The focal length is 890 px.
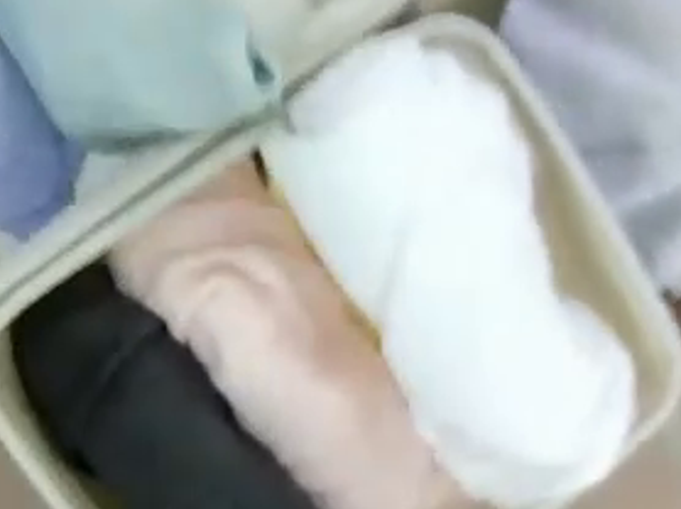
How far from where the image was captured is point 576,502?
54.8cm

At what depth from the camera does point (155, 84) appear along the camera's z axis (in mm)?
360

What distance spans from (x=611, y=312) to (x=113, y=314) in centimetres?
25.0

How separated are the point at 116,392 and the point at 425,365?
0.478ft

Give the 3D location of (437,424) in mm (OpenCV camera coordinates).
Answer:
(46, 78, 408)

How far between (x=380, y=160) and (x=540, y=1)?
0.955 ft

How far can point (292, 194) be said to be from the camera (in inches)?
14.63

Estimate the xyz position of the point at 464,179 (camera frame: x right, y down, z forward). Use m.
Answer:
(0.051, -0.031, 0.362)

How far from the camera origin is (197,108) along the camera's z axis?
14.24 inches

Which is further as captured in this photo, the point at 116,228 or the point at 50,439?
the point at 50,439

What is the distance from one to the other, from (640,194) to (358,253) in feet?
0.78

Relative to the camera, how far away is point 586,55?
0.53 meters

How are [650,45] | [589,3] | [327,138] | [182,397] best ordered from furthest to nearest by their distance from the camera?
1. [589,3]
2. [650,45]
3. [182,397]
4. [327,138]

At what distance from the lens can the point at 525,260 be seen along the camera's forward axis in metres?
0.38

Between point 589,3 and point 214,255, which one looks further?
point 589,3

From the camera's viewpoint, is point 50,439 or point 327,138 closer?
point 327,138

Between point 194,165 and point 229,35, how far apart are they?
0.07m

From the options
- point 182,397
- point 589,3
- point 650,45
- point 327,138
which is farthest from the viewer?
point 589,3

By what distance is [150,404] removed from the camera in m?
0.41

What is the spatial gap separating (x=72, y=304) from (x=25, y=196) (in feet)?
0.22

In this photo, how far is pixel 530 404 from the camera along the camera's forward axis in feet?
1.28

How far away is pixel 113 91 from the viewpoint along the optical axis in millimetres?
375

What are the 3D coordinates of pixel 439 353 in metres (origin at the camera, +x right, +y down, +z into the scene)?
(0.044, 0.042, 0.384)
